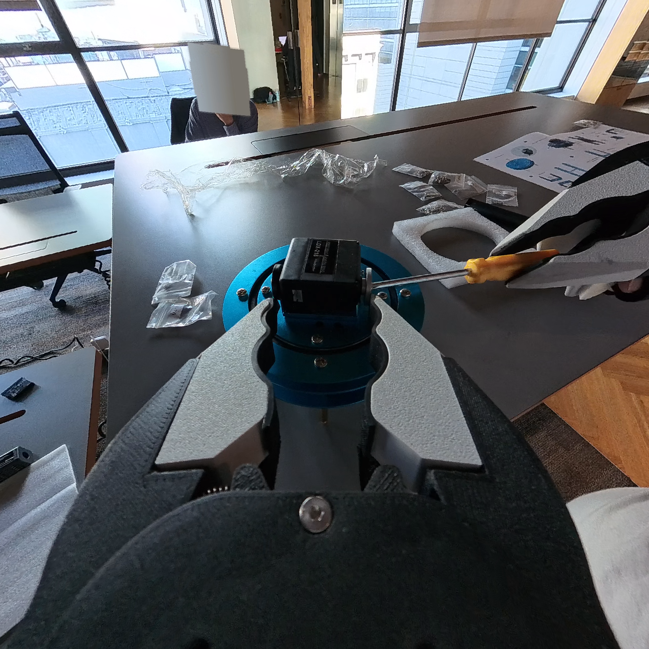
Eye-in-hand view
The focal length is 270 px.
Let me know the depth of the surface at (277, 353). 13.8 centimetres
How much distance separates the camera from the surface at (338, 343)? 14.0 centimetres
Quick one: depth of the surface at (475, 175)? 46.3 centimetres
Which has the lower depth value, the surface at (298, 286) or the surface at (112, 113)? The surface at (298, 286)
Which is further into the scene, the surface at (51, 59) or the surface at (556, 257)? The surface at (51, 59)
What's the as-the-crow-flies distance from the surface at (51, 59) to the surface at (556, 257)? 378.5 centimetres
